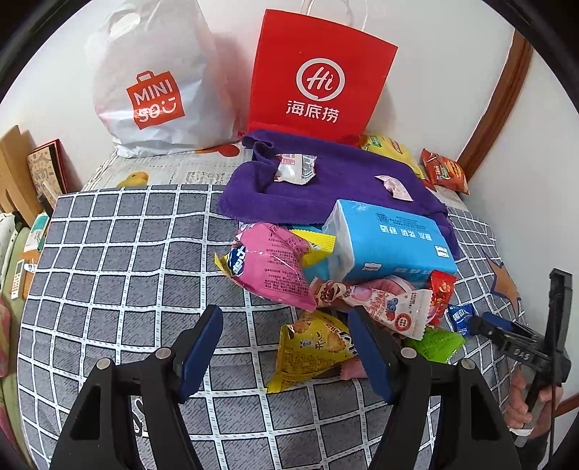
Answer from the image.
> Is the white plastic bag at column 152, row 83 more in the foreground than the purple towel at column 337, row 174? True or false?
true
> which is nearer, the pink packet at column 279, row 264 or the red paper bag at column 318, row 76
the pink packet
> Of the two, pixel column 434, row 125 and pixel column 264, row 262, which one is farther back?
pixel column 434, row 125
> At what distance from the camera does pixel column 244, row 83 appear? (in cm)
35.0 cm
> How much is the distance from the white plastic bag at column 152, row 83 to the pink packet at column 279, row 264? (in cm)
33.1 cm
